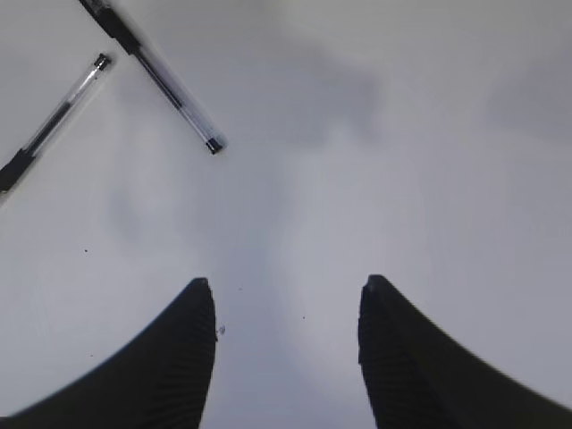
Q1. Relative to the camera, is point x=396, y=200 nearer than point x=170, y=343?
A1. no

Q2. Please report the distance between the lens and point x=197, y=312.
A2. 98 mm

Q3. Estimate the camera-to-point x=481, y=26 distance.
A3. 272 mm

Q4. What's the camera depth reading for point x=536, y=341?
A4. 288 mm

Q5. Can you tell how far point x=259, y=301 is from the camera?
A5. 298 mm

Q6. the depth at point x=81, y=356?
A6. 310 mm

